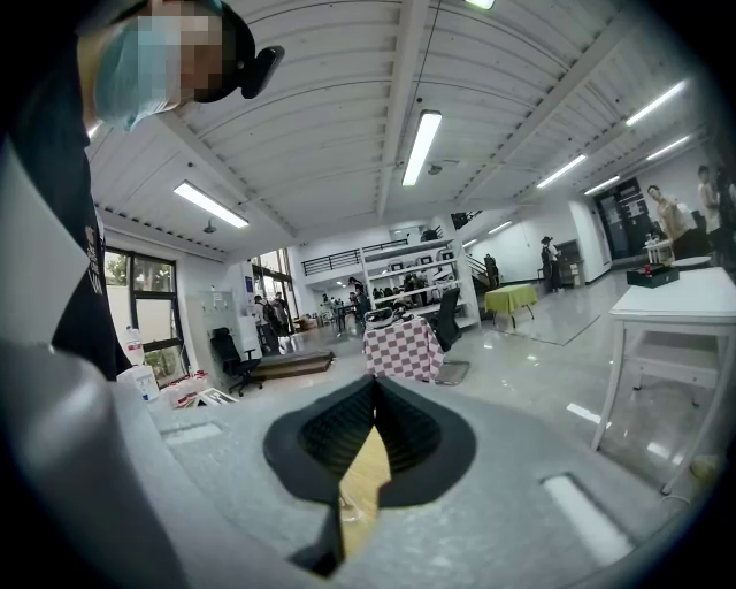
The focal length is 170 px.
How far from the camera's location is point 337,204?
10.270 feet

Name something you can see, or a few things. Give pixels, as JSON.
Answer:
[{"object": "cup", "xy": [346, 506]}]

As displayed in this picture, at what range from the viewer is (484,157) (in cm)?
229.4

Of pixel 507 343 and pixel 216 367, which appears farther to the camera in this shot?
pixel 216 367

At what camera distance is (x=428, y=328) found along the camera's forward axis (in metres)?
1.631

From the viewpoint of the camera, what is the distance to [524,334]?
2182 mm

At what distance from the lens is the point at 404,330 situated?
1644mm

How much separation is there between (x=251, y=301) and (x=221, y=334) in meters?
1.312

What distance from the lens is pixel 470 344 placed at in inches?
101.09

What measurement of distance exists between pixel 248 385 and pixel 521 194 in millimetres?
7994

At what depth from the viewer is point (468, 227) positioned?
15.890ft

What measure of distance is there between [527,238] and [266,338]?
7507 millimetres

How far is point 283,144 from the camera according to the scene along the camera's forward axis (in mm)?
1509

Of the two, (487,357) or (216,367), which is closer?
(487,357)

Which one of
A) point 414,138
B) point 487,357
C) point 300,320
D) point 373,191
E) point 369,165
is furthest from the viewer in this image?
point 300,320

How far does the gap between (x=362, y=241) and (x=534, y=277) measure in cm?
497.7

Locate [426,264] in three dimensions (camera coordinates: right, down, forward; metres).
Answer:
(1.066, -0.496, 3.329)

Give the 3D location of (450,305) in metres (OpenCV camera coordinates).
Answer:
(0.847, 0.176, 1.789)
